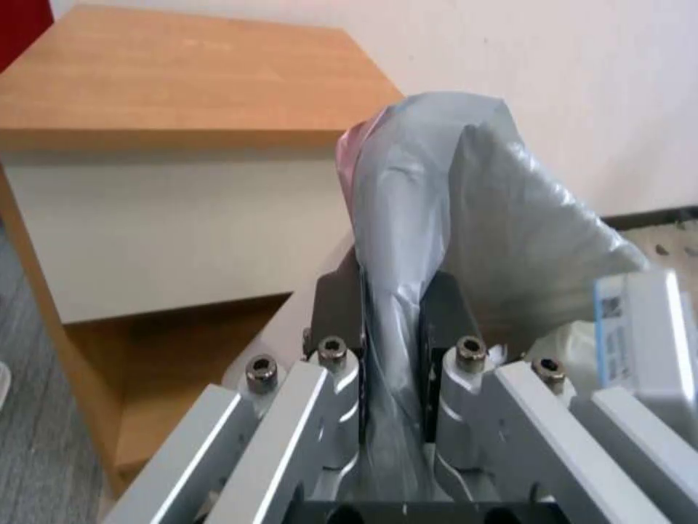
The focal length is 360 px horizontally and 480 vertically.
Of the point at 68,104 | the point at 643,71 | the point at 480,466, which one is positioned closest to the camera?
the point at 480,466

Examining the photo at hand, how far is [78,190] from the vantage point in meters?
0.30

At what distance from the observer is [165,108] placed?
311 millimetres

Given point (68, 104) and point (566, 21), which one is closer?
point (68, 104)

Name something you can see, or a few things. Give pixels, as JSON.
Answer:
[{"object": "grey film", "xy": [436, 218]}]

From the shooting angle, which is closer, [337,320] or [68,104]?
[337,320]

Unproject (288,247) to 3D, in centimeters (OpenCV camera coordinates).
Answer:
(-6.9, -1.3, 39.7)

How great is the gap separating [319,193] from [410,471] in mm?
293

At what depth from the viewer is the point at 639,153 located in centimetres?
112.7

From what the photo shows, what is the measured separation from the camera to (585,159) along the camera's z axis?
1053 mm

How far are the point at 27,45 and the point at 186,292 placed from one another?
0.53 metres

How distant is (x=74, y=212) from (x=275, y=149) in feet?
0.58

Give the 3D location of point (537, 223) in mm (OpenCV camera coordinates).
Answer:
(78, -12, 147)

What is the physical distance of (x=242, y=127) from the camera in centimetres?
30.8

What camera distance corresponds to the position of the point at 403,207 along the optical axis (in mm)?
108

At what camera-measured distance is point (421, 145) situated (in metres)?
0.11

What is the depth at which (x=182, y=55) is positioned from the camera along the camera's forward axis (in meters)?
0.41

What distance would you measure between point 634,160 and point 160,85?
136.2 cm
